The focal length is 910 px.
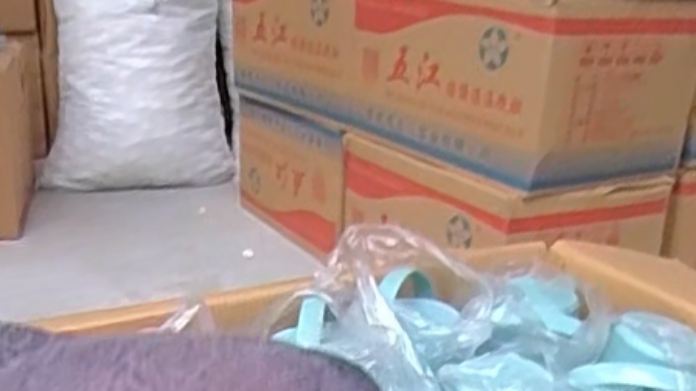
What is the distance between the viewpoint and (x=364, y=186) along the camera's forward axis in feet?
6.676

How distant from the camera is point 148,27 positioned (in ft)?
8.549

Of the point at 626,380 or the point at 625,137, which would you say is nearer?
the point at 626,380

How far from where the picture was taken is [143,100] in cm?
272.8

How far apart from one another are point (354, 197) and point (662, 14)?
74.6 centimetres

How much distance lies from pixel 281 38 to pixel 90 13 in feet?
2.278

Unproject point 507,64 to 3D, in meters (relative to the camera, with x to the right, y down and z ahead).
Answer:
(0.280, -0.231, 1.629)

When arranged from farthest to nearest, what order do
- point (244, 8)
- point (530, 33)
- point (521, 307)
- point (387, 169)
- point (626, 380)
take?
point (244, 8) > point (387, 169) > point (530, 33) > point (521, 307) > point (626, 380)

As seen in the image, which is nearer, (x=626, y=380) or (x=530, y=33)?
(x=626, y=380)

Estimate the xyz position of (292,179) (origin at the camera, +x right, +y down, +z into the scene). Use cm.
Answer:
(-14.4, -4.2, 238.5)

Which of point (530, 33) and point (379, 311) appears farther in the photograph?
point (530, 33)

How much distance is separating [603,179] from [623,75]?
0.204 m

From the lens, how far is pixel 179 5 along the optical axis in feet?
8.653

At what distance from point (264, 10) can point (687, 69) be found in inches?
38.87

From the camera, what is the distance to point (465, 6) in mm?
1699

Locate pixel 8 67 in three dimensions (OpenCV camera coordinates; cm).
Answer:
(-79.9, -30.2, 213.8)

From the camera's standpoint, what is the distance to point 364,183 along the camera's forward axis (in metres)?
2.029

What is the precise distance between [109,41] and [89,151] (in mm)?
405

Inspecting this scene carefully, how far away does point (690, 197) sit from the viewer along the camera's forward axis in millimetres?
1956

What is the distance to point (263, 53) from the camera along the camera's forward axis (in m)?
2.287

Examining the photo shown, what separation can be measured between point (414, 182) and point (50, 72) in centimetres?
141.2

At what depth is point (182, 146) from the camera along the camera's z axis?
2847mm

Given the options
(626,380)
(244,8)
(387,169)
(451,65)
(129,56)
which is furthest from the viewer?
(129,56)
